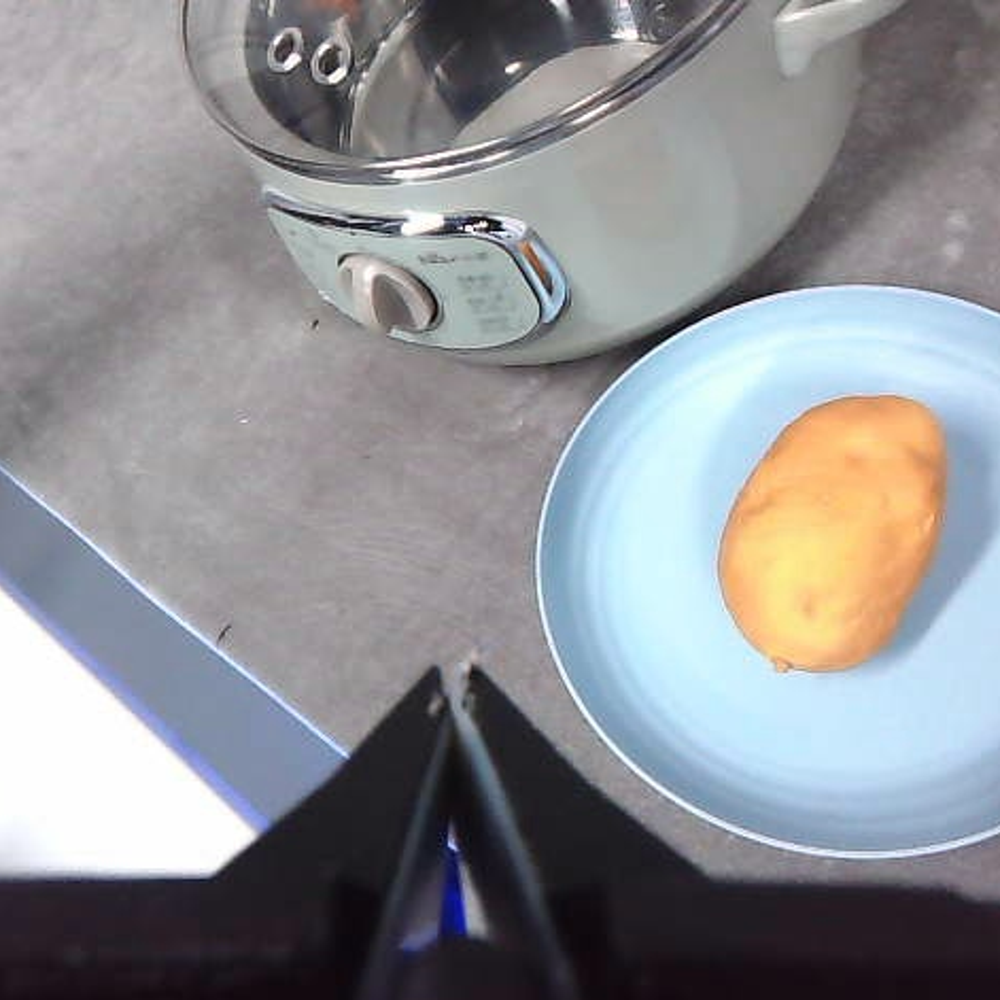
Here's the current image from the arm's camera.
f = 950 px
Weighing the potato against the lid for camera distance, the nearer is the potato.
The maximum extent of the potato is roughly 9.2cm.
The light-blue plate is at a depth of 30.5cm.
